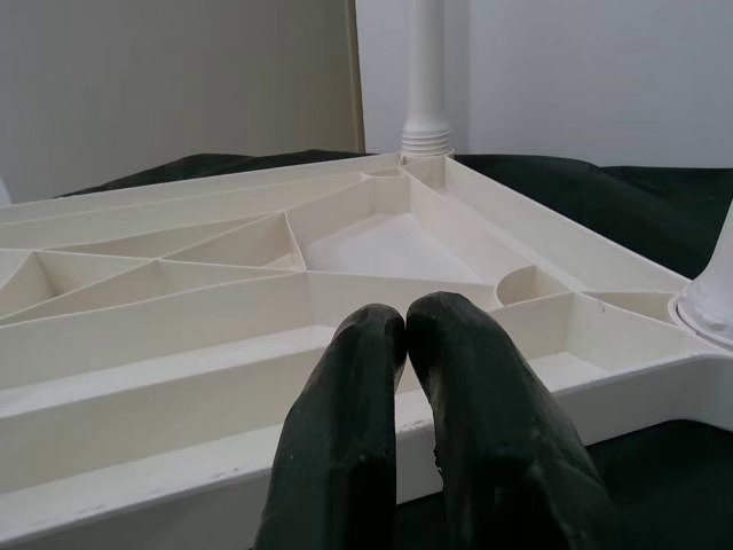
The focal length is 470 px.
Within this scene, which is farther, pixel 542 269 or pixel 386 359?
pixel 542 269

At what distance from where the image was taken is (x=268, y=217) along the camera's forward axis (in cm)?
30.2

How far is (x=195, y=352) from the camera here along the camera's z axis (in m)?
0.214

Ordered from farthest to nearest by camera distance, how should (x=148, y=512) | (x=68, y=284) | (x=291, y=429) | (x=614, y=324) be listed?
(x=68, y=284)
(x=614, y=324)
(x=148, y=512)
(x=291, y=429)

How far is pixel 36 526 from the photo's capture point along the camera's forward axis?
0.338ft

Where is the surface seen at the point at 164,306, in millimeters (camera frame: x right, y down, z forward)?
(-91, 17, 208)

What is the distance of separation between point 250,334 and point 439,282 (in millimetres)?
93

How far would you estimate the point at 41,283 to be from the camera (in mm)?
262

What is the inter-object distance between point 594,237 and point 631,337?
68 millimetres

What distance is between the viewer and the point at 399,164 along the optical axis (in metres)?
0.395

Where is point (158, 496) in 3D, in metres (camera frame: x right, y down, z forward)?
(-0.050, 0.055, 0.111)

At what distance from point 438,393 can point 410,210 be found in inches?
11.56

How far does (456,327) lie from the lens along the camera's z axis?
7.9cm

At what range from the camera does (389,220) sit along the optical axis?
0.354m

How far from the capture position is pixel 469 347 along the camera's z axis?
73 mm

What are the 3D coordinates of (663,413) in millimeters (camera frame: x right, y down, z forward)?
(102, 50, 159)

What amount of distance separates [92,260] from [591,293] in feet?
0.855

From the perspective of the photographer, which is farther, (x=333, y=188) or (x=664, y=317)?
(x=333, y=188)

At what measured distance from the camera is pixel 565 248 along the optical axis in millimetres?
244

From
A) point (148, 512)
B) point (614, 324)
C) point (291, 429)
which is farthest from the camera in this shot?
point (614, 324)

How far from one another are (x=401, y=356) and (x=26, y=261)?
0.854 ft

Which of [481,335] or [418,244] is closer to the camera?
[481,335]
